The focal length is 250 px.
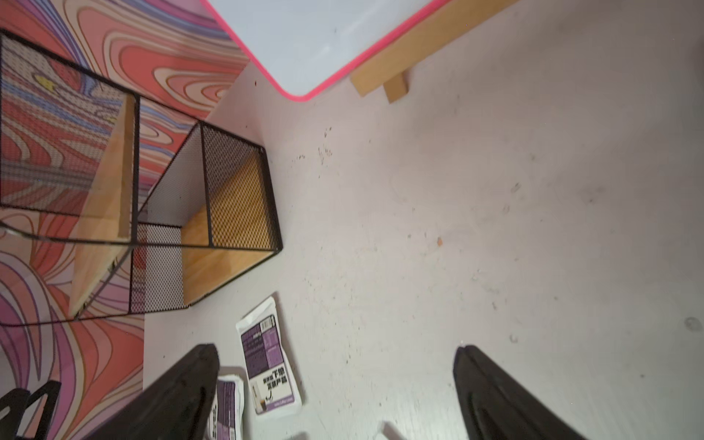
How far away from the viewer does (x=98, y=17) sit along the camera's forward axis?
0.385 m

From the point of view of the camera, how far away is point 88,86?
47.8 cm

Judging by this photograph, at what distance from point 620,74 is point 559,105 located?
0.031m

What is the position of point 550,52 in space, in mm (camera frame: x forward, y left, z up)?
(178, -152, 113)

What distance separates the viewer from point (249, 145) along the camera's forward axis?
36.6cm

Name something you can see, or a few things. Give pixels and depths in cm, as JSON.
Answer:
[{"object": "purple pouch", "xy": [268, 366], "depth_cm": 30.9}]

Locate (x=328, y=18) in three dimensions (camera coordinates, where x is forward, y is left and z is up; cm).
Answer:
(19.5, 1.0, 14.9)

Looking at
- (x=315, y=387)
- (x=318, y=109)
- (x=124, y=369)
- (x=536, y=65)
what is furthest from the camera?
(x=124, y=369)

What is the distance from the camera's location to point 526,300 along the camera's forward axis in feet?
0.556

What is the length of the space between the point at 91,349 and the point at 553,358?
0.914 meters

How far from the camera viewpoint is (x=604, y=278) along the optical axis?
5.84 inches

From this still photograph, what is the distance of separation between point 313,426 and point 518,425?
26.7 centimetres

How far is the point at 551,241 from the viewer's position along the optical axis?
0.542 ft

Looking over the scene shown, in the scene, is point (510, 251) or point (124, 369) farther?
point (124, 369)

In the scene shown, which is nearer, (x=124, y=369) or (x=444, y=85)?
(x=444, y=85)

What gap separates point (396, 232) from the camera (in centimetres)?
23.5

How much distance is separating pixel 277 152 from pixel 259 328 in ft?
0.766

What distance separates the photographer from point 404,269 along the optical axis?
0.743 ft
